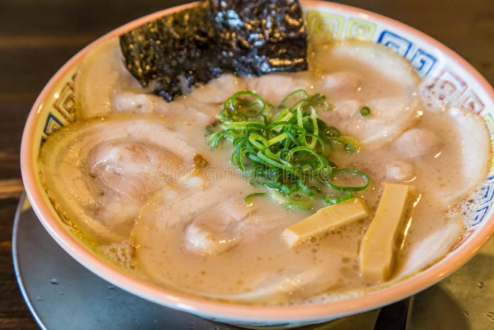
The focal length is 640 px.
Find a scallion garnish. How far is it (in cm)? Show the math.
Location: (288, 149)
Edge pixels: (223, 107), (360, 190)
Span in pixels = sqrt((360 - 223)^2 + (190 - 107)^2) = 160 px
Physical span: about 6.9 cm
Distance = focal length * physical span / span in pixels = 640 * 6.9 / 160 = 27.6 cm
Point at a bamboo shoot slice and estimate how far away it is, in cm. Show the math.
Location: (383, 234)
Edge pixels: (368, 281), (398, 185)
Span in pixels = sqrt((398 - 368)^2 + (281 - 185)^2) = 101 px
Physical span: about 3.8 cm
Distance = focal length * physical span / span in pixels = 640 * 3.8 / 101 = 24.1 cm
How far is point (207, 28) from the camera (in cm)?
33.5
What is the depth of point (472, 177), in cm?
26.9
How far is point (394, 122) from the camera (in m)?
0.30
